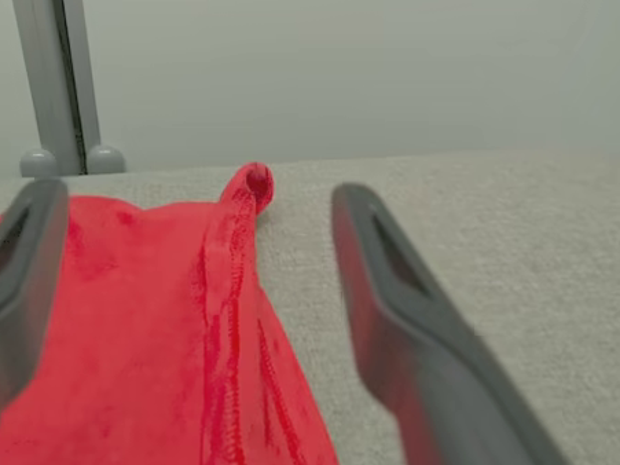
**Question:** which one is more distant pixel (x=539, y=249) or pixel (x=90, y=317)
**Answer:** pixel (x=539, y=249)

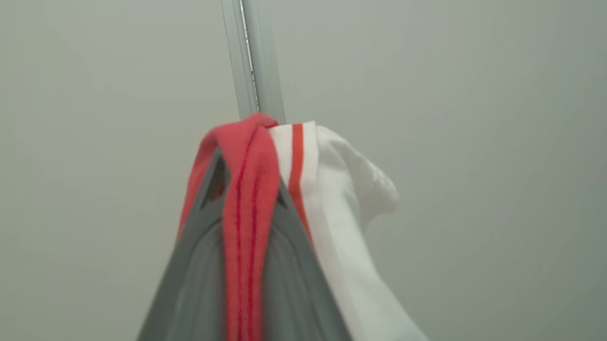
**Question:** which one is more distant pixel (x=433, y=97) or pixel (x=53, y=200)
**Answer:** pixel (x=433, y=97)

